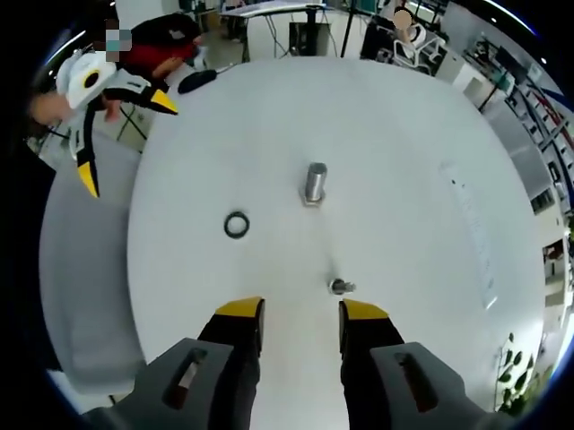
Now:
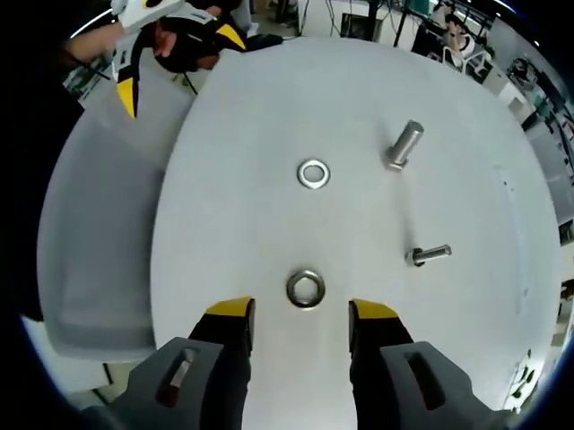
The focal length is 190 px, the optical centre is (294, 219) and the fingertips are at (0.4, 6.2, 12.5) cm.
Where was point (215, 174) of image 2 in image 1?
[163, 231]
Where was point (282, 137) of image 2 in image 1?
[210, 192]
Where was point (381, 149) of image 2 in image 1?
[300, 186]
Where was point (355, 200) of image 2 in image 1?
[274, 243]
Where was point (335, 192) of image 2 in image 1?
[257, 238]
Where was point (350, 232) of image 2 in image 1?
[272, 273]
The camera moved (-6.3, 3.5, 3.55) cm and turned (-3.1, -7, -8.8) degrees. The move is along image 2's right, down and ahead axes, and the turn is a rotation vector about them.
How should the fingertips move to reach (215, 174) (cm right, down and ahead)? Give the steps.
Match in image 1: (163, 231)
Lens distortion: too large to triangulate
Depth ≈ 21.1 cm
Right of the camera ≈ -9.5 cm
Down from the camera ≈ -5.4 cm
Offset = (right, down, depth) − fingertips = (-9.5, -5.4, 21.1) − (0.4, 6.2, 12.5) = (-9.9, -11.6, 8.6) cm
Between the fingers? no
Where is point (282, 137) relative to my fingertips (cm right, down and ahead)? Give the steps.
Match in image 1: (210, 192)
Lens distortion: too large to triangulate
Depth ≈ 22.1 cm
Right of the camera ≈ -1.5 cm
Down from the camera ≈ -10.2 cm
Offset = (right, down, depth) − fingertips = (-1.5, -10.2, 22.1) − (0.4, 6.2, 12.5) = (-1.9, -16.4, 9.6) cm
Between the fingers? no
